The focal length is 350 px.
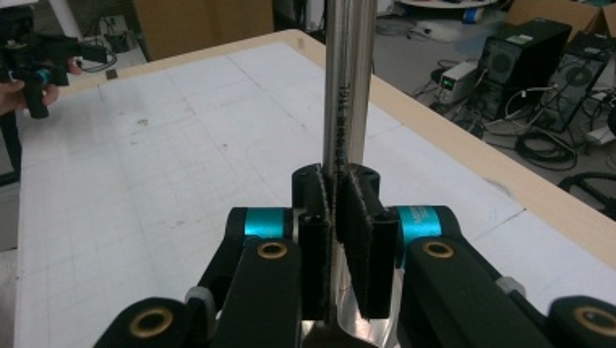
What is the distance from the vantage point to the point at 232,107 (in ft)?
1.898

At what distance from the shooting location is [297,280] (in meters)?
0.061

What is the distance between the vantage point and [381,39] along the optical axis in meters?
2.509

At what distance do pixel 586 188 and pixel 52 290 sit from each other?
1.481 metres

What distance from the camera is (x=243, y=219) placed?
0.283 ft

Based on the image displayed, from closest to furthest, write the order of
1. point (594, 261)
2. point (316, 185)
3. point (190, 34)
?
point (316, 185)
point (594, 261)
point (190, 34)

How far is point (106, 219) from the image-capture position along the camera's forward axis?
15.56 inches

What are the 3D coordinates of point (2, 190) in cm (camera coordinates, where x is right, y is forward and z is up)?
(-126.2, 140.1, -6.7)

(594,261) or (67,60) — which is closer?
(594,261)

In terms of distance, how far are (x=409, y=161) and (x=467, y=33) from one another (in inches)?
99.45

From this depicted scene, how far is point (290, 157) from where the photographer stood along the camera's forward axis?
47.4cm

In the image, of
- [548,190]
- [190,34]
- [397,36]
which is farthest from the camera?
[397,36]

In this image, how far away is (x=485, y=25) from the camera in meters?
2.672

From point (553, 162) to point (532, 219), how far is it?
4.316ft

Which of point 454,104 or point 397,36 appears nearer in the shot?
point 454,104

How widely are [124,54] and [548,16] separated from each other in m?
2.577

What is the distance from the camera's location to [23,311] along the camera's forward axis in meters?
0.311

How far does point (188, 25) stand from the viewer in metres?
2.029

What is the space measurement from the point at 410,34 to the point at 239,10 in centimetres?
123.7

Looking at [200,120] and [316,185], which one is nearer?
[316,185]

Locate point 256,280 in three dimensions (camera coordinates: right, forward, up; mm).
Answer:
(-9, 61, -19)

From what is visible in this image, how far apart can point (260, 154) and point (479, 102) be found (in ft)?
5.192

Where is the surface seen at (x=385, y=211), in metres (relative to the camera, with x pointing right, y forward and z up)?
(0.018, 0.082, -0.009)
